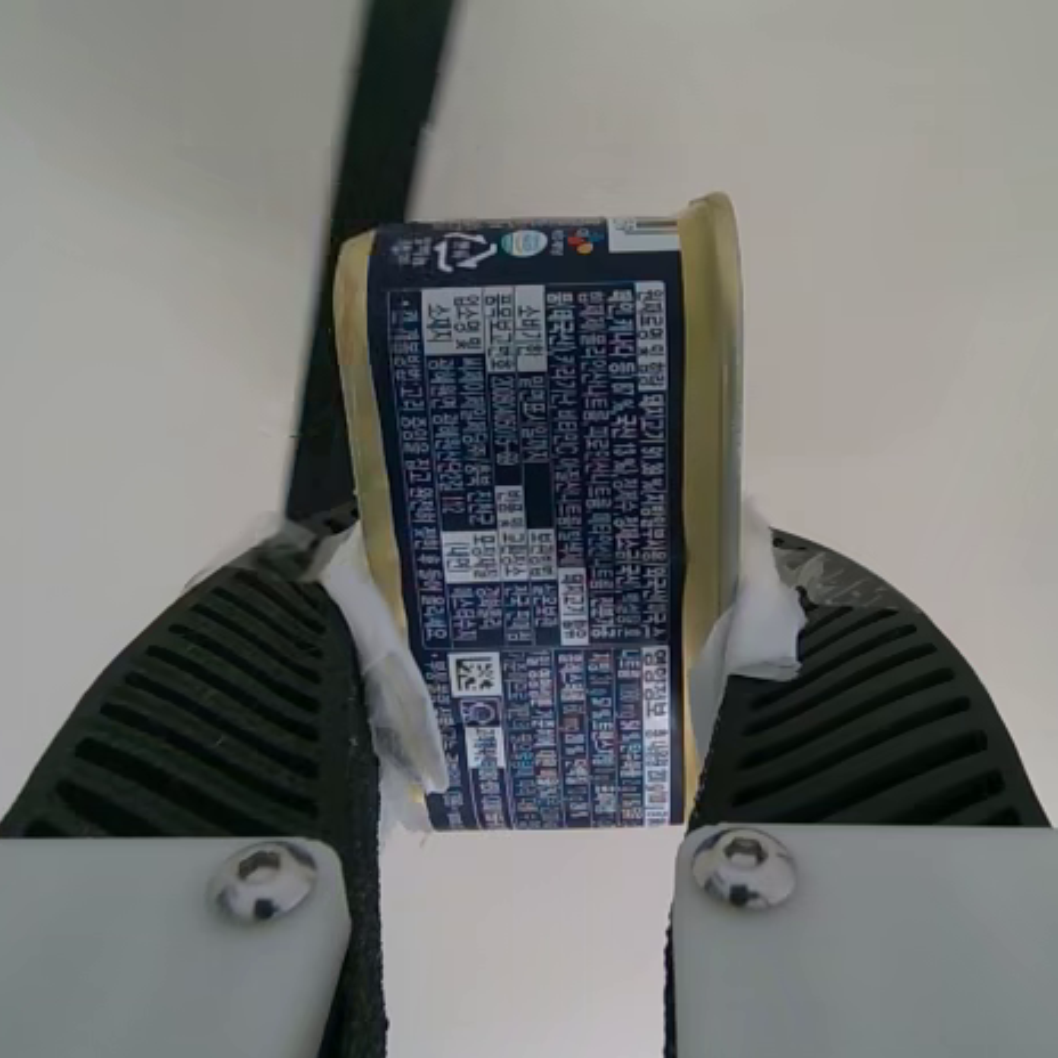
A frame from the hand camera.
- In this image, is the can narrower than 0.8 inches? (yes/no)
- no
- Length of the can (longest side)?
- 3.1 inches
